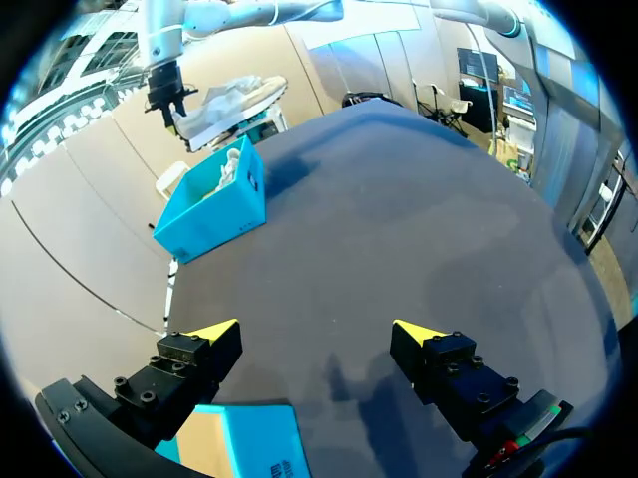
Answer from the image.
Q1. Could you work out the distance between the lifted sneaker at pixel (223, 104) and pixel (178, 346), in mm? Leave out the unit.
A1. 477

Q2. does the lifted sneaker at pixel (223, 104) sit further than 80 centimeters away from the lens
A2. No

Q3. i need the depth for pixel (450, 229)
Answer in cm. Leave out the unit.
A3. 32.8

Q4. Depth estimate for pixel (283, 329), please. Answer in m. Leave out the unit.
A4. 0.328

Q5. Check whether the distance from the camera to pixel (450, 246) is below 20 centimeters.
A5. No

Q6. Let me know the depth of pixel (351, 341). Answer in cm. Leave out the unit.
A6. 28.0

